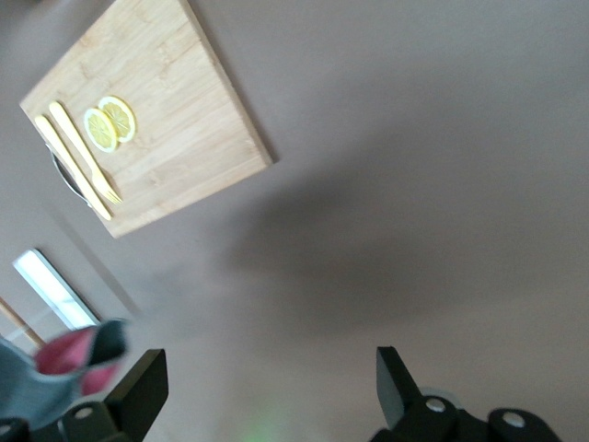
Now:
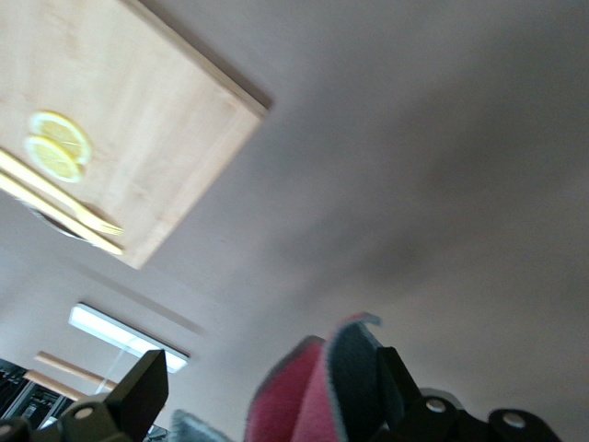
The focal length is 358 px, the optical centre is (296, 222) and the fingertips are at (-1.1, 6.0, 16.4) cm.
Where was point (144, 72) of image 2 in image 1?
[204, 106]
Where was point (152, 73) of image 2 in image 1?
[209, 109]
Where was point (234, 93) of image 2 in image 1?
[257, 145]
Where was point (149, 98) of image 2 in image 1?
[198, 122]
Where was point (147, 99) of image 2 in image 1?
[197, 122]
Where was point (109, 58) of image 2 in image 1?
[184, 88]
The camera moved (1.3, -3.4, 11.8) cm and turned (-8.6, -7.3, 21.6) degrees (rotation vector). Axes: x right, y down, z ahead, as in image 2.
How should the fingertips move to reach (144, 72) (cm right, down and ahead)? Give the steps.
In image 1: (204, 106)
Lens distortion: small
Corrected for the turn = (204, 106) rotated by (8.6, 7.3, -21.6) degrees = (200, 85)
Shift in x = 200 - 144 = 56 px
Pixels from centre = 200 - 296 = -96 px
Depth = (focal length × move right - pixels from centre × move ahead) / shift = (358 × 1.3 - (-96) × 11.8) / 56 = (465.4 - (-1132.8)) / 56 = 1598.2 / 56 = 28.5 cm
Right of the camera ≈ -12.3 cm
Down from the camera ≈ -12.1 cm
Offset = (right, down, depth) - fingertips = (-12.3, -12.1, 28.5) - (-1.1, 6.0, 16.4) = (-11.2, -18.1, 12.1) cm
Between the fingers? no
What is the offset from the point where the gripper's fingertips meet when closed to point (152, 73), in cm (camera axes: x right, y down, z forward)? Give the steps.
In image 1: (209, 109)
Lens distortion: small
Corrected for the turn = (209, 109) rotated by (8.6, 7.3, -21.6) degrees = (206, 86)
Shift in x = 206 - 152 = 54 px
Pixels from centre = 206 - 296 = -90 px
Depth = (focal length × move right - pixels from centre × move ahead) / shift = (358 × 1.3 - (-90) × 11.8) / 54 = (465.4 - (-1062)) / 54 = 1527.4 / 54 = 28.3 cm
Right of the camera ≈ -11.6 cm
Down from the camera ≈ -12.0 cm
Offset = (right, down, depth) - fingertips = (-11.6, -12.0, 28.3) - (-1.1, 6.0, 16.4) = (-10.5, -18.0, 11.9) cm
Between the fingers? no
